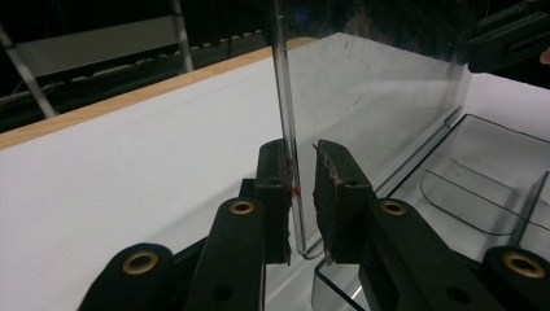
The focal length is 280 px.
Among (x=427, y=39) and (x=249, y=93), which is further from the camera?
(x=249, y=93)

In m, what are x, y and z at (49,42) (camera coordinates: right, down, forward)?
(-1.104, -0.558, 1.369)

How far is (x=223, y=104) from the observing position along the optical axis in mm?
319

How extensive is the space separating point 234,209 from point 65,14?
2.240 metres

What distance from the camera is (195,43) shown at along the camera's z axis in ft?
7.085

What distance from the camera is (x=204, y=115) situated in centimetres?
30.0

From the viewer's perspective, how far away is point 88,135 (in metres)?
0.274

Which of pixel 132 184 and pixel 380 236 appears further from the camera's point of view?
pixel 132 184

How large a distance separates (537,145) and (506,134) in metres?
0.018

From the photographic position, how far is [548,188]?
0.674ft

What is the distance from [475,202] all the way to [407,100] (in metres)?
0.100

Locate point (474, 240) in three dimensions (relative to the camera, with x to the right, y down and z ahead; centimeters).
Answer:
(12.7, 5.4, 17.8)

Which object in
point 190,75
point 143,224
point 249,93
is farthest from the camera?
point 190,75

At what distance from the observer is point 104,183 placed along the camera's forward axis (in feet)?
0.732

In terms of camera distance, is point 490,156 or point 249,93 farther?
point 249,93

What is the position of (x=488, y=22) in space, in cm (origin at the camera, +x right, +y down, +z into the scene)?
(14.5, -9.0, 18.9)

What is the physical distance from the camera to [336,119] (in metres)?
0.103

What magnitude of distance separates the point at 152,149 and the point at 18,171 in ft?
0.351

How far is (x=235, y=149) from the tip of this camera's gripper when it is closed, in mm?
150

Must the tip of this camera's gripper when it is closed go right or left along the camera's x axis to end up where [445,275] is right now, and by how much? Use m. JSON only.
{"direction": "right", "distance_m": 0.022}

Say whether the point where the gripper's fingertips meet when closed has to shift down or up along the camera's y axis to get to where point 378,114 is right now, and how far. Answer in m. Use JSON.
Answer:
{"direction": "up", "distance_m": 0.028}

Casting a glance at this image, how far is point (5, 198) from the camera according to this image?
0.212m

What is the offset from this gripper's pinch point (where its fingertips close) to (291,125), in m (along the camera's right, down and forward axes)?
(-0.005, -0.017, -0.027)

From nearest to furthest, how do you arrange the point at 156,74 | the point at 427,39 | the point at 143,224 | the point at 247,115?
the point at 427,39
the point at 143,224
the point at 247,115
the point at 156,74

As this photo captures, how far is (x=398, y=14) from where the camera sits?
11.6 cm

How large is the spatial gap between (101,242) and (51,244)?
0.033 meters

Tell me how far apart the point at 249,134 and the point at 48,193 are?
169 mm
